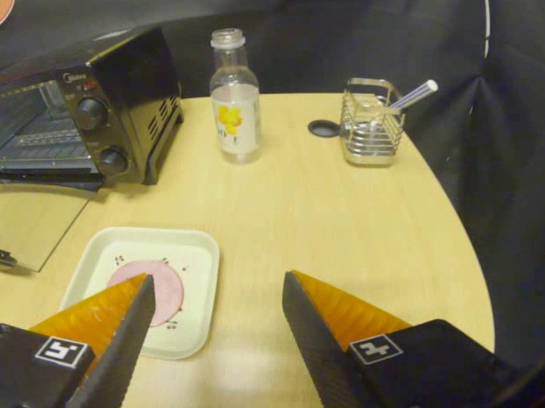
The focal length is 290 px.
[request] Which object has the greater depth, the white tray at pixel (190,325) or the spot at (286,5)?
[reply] the spot at (286,5)
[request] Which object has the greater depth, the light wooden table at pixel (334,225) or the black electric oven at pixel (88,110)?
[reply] the light wooden table
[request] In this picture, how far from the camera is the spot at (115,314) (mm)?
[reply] approximately 99 mm
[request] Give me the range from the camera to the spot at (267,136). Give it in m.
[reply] approximately 0.44 m
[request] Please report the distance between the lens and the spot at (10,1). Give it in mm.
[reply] approximately 275 mm
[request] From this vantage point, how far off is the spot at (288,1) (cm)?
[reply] approximately 45 cm
